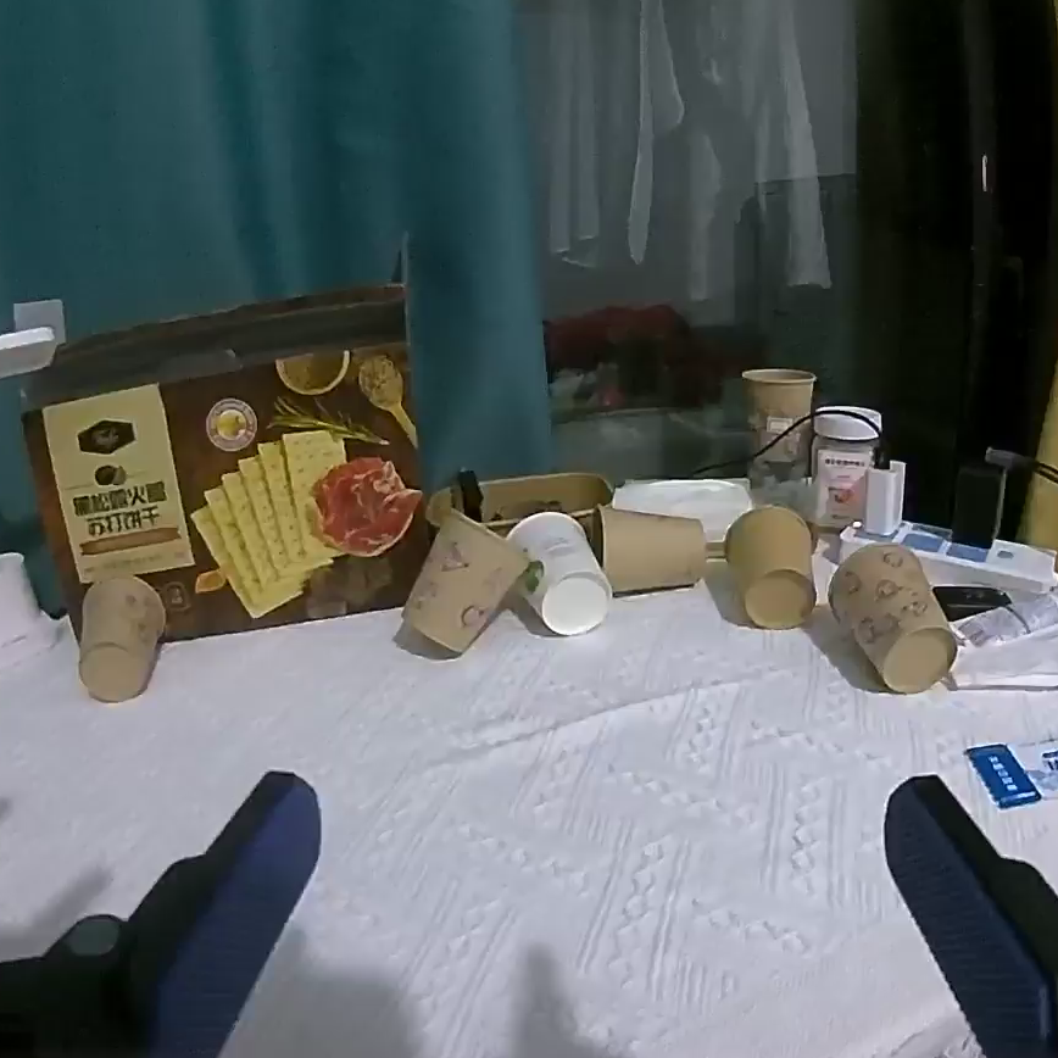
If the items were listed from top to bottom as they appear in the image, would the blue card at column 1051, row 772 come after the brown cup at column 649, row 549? Yes
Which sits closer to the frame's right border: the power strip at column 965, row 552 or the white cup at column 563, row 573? The power strip
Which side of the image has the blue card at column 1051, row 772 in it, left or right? Right
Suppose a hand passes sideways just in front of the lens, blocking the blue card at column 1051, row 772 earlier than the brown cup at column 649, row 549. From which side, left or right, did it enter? Right
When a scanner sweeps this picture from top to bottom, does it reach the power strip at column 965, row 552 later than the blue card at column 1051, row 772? No
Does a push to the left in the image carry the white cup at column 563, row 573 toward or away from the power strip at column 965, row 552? Away from
